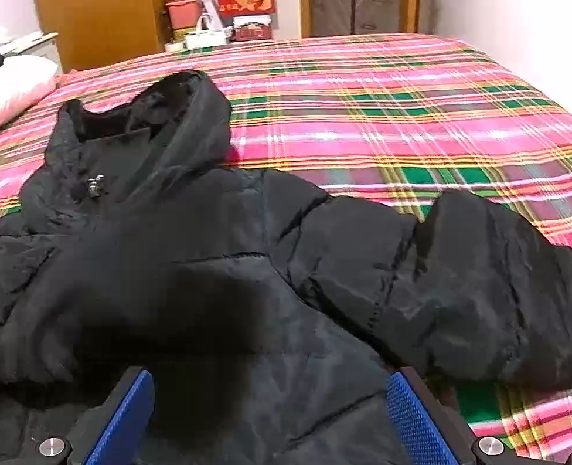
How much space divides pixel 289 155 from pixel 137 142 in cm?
18.5

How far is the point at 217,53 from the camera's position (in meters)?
0.966

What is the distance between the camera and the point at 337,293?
0.736 feet

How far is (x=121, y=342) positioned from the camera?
0.210 metres

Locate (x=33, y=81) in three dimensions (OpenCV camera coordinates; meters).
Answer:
(-0.736, -0.483, 0.816)

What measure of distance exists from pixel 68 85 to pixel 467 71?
113.6cm

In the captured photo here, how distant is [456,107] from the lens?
551 millimetres

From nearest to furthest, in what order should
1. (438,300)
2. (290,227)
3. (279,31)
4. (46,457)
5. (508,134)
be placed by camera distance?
(46,457), (438,300), (290,227), (508,134), (279,31)

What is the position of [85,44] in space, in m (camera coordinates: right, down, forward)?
(-1.268, -1.281, 1.856)

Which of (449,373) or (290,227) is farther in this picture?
(290,227)

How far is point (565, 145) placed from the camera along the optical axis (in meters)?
0.418

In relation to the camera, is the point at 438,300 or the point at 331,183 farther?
the point at 331,183

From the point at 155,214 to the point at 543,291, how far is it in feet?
1.061

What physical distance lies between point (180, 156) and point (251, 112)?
0.880 ft

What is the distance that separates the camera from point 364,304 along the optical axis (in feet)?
0.701

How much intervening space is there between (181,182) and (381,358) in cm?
23.2

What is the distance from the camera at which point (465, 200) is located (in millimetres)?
260

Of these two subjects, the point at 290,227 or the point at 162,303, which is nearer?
the point at 162,303

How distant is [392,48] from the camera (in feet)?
2.870

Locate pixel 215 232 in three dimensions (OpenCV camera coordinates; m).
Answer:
(-0.056, 0.000, 0.287)

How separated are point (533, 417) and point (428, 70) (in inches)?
28.85

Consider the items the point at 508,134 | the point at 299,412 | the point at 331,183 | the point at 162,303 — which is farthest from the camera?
the point at 508,134

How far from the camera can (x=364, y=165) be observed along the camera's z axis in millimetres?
423
